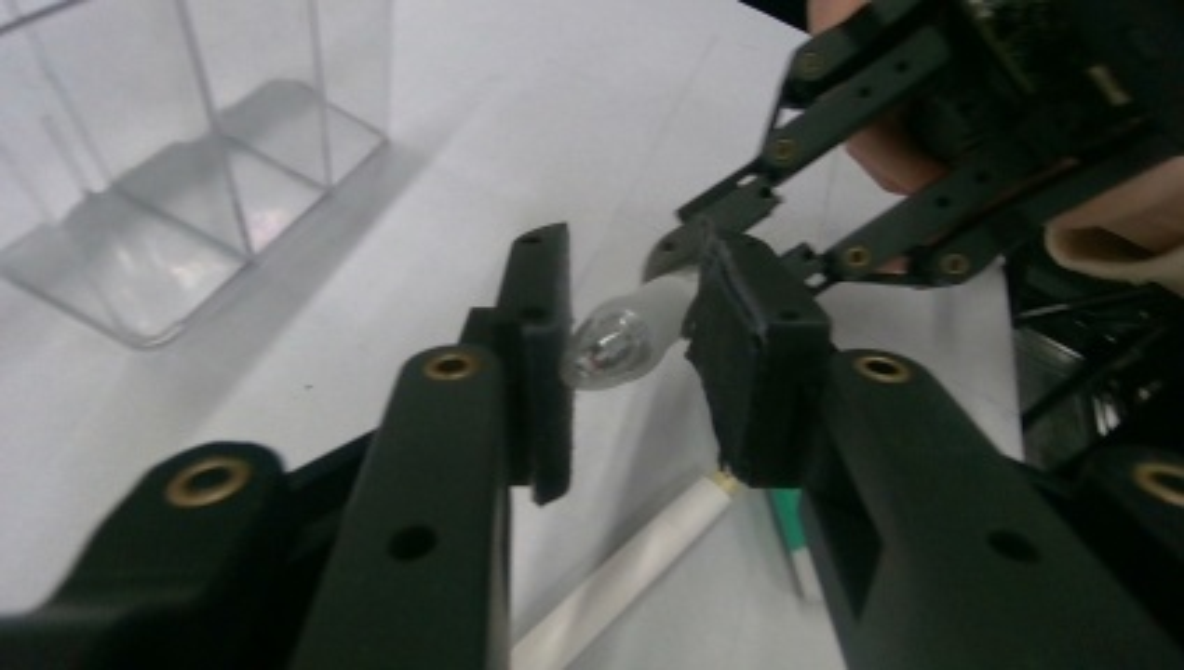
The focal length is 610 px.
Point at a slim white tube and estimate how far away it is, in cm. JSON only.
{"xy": [626, 573], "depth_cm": 17.4}
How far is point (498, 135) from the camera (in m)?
0.27
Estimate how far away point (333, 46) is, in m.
0.19
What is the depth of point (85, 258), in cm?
14.6
